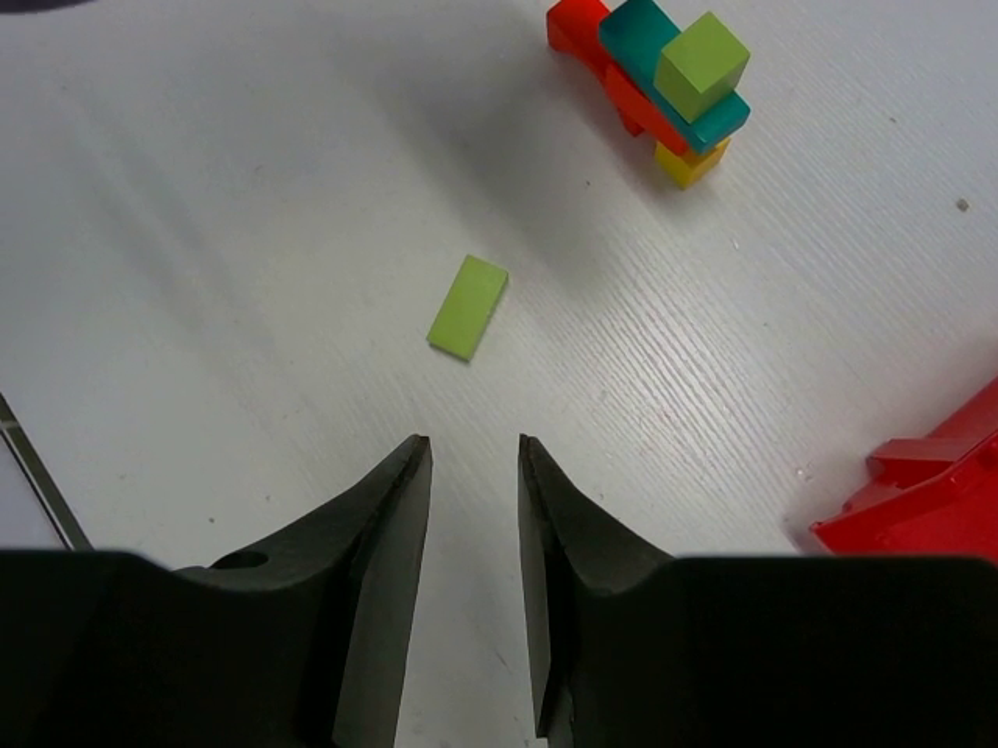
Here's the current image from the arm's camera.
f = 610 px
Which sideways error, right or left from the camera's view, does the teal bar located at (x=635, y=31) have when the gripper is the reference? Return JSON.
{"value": "right"}
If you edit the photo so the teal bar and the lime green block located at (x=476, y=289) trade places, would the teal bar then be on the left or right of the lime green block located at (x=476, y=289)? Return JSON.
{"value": "left"}
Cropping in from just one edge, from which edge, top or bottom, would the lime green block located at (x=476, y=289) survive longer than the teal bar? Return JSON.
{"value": "top"}
